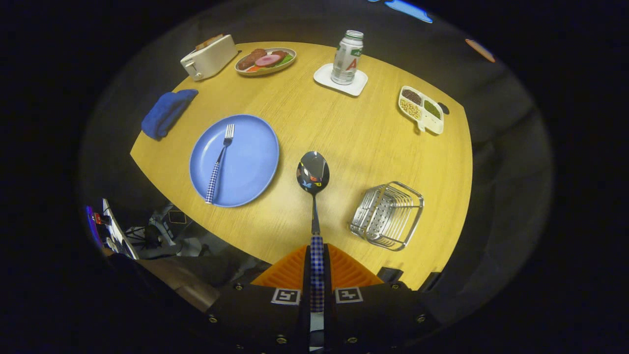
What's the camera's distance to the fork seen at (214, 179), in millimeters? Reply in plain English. The fork seen at (214, 179) is at a depth of 264mm.
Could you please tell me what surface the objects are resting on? A light wooden table
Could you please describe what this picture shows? A gripper holds a spoon with a checkered handle over a table set with a blue plate and fork, a metal wire rack, a can on a white tray, a blue cloth, a toaster-like white object and dishes of food-like items.
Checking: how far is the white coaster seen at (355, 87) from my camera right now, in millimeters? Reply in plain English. Seen from the camera, the white coaster seen at (355, 87) lies at a depth of 357mm.
